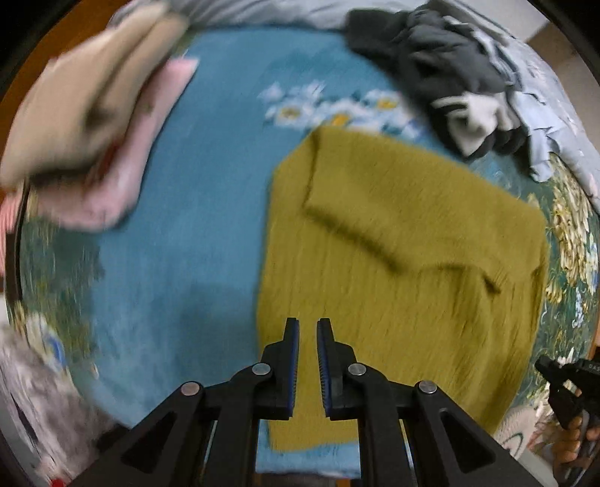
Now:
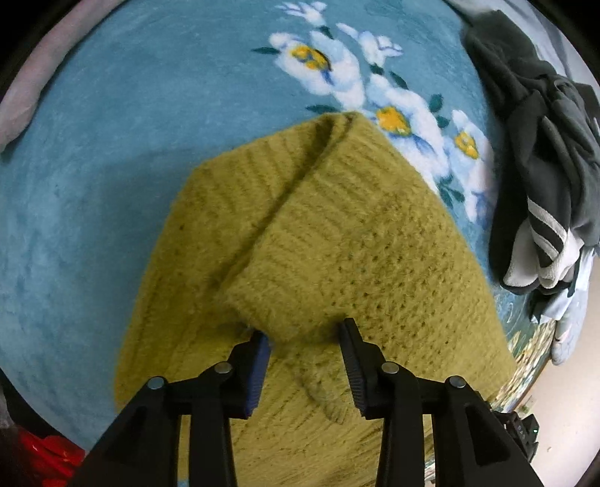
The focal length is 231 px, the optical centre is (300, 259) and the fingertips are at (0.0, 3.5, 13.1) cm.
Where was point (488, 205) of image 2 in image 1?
[422, 123]
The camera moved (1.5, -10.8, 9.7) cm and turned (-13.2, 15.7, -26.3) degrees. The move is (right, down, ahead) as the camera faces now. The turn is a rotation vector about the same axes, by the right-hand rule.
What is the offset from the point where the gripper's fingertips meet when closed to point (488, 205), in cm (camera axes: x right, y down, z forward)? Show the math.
Same point in image 1: (422, 123)
Lens distortion: too large to triangulate
Depth ≈ 14.0 cm
Right of the camera ≈ 15.5 cm
Down from the camera ≈ -4.5 cm
Offset = (right, down, depth) − fingertips = (15.5, -4.5, 14.0) − (0.0, 3.5, 13.1) = (15.5, -8.0, 0.9) cm
Would the fingertips close on that exact spot? no
